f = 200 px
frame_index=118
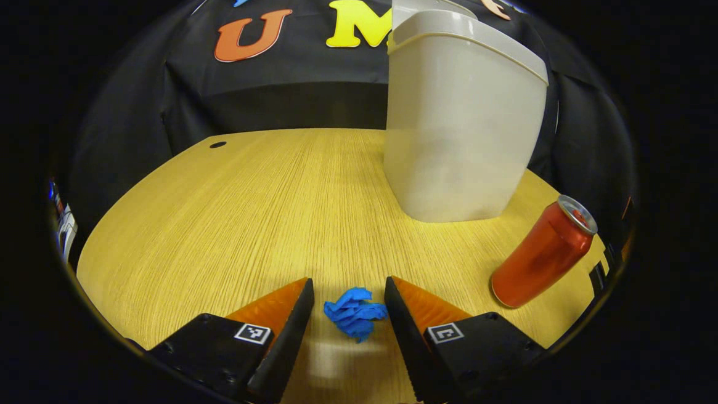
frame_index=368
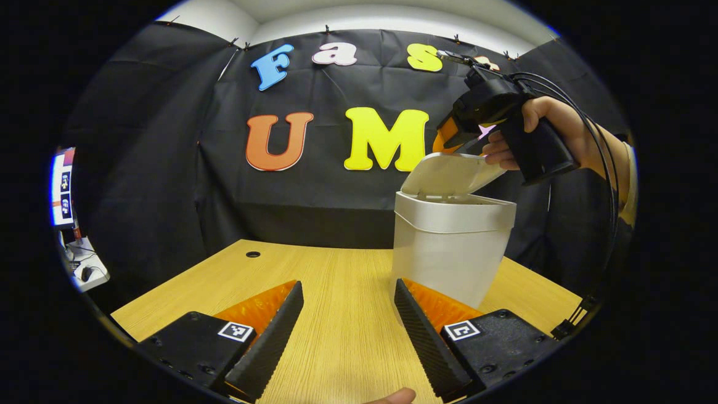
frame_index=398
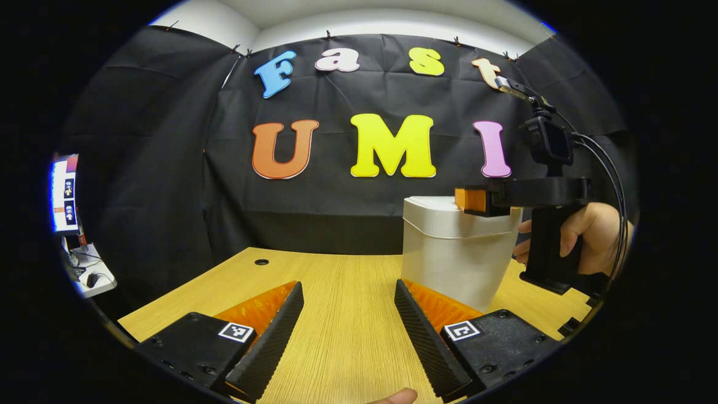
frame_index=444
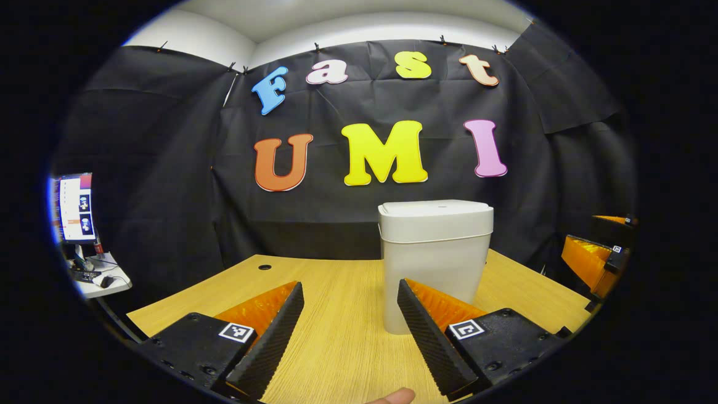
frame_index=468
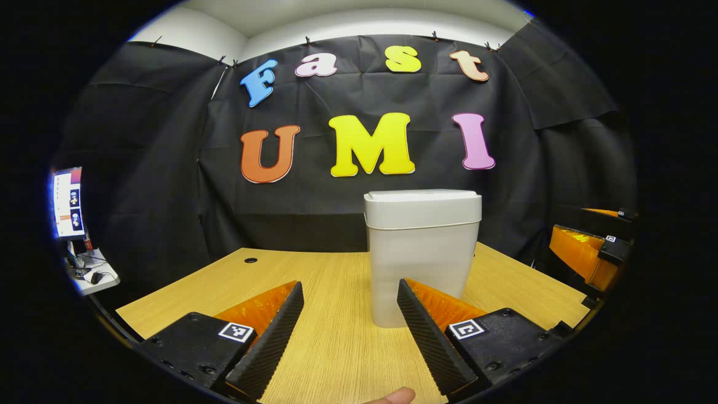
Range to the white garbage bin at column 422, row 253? Approximately 0.266 m.
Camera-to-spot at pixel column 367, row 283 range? Approximately 0.476 m.
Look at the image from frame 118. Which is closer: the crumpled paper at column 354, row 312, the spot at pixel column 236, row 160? The crumpled paper at column 354, row 312.
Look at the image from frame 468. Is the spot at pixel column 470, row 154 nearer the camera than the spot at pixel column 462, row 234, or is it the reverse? The spot at pixel column 462, row 234.
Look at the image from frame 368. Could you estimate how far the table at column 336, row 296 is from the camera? Approximately 0.394 m.
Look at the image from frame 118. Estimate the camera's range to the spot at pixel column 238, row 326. Approximately 0.062 m.
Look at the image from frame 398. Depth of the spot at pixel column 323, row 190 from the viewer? Approximately 0.734 m.
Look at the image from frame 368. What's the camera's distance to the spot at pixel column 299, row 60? Approximately 0.683 m.
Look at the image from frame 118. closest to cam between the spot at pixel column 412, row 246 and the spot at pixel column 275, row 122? The spot at pixel column 412, row 246.
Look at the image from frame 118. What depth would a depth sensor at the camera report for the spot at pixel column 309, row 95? Approximately 0.515 m.
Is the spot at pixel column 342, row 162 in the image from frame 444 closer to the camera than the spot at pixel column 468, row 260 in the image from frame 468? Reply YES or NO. NO.
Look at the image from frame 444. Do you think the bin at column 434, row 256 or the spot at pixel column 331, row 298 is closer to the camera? The bin at column 434, row 256.
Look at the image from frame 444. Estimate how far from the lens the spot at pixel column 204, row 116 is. Approximately 0.710 m.
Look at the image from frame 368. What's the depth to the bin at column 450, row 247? Approximately 0.244 m.
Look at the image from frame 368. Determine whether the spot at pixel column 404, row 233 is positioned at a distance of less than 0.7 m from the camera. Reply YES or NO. YES.
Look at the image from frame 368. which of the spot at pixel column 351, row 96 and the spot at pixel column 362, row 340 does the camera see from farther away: The spot at pixel column 351, row 96.
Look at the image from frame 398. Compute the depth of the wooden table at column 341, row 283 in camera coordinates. Approximately 0.483 m.
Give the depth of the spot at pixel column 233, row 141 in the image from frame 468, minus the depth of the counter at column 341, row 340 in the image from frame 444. 0.476 m.
